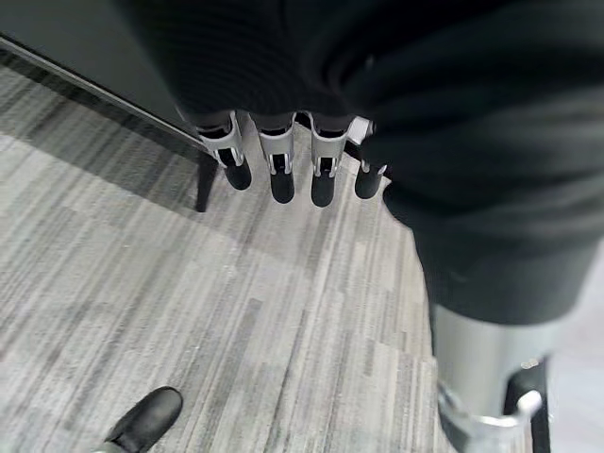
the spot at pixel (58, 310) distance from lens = 48 centimetres
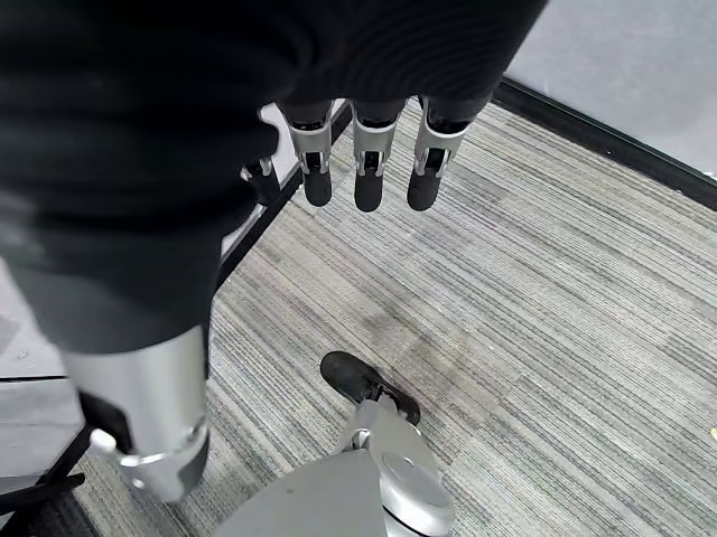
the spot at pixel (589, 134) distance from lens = 59 centimetres
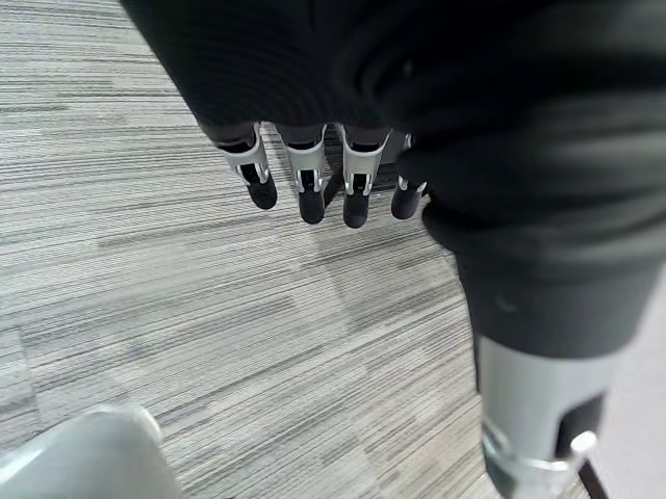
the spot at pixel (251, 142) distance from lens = 12 centimetres
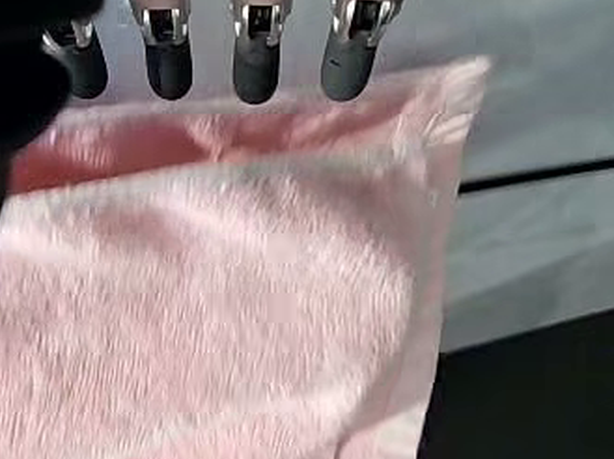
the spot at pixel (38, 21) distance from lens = 6 centimetres
